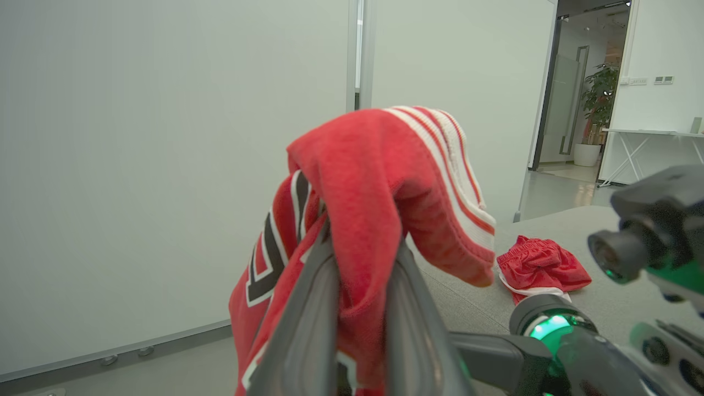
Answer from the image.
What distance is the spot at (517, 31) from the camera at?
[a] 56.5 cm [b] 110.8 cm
b
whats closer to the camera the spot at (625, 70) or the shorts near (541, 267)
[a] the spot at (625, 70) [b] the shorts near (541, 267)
b
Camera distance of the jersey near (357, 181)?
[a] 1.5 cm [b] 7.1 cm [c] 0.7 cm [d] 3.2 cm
b
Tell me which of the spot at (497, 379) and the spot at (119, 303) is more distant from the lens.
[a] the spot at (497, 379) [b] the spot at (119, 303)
b
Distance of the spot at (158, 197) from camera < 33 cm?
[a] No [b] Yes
a
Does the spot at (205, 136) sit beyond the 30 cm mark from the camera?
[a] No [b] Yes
b
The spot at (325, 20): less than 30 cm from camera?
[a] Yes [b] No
b
